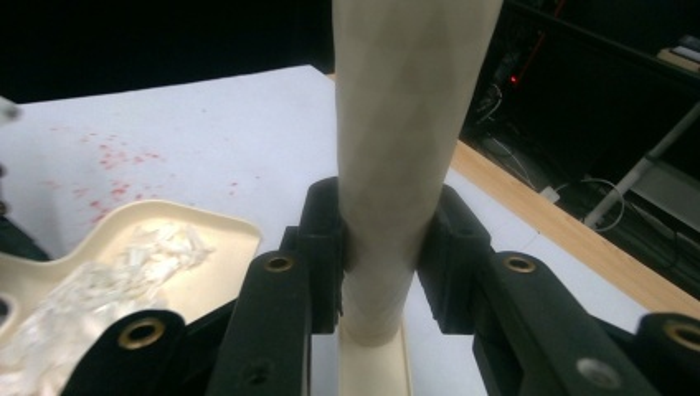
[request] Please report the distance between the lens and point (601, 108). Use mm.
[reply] 1452 millimeters
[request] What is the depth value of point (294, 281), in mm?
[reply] 66 millimeters
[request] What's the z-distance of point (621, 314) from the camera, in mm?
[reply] 306 millimeters
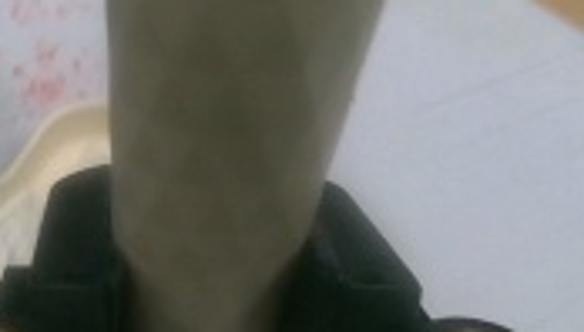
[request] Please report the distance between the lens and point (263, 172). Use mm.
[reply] 73 millimeters
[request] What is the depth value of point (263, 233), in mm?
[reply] 79 millimeters
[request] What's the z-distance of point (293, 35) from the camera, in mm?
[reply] 62 millimeters
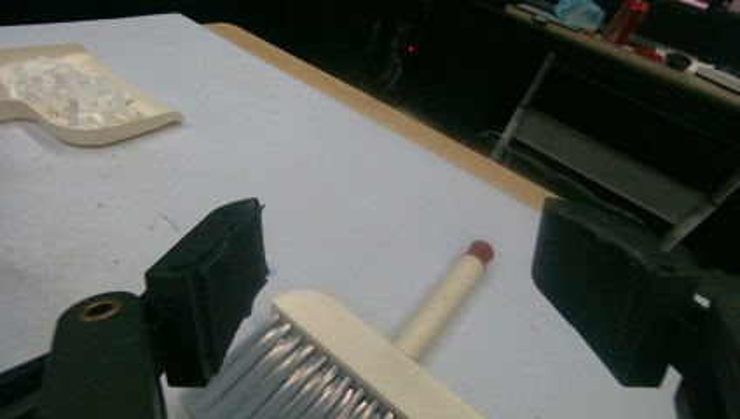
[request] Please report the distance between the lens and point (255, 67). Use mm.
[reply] 532 millimeters
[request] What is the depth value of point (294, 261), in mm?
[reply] 290 millimeters
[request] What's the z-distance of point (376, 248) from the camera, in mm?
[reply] 322 millimeters
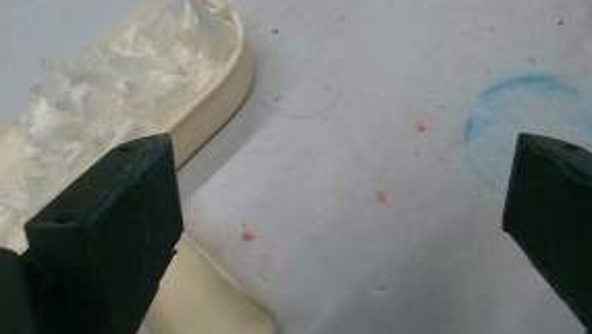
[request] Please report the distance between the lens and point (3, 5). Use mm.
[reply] 292 millimeters
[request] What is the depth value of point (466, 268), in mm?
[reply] 124 millimeters
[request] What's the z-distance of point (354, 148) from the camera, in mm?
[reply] 158 millimeters
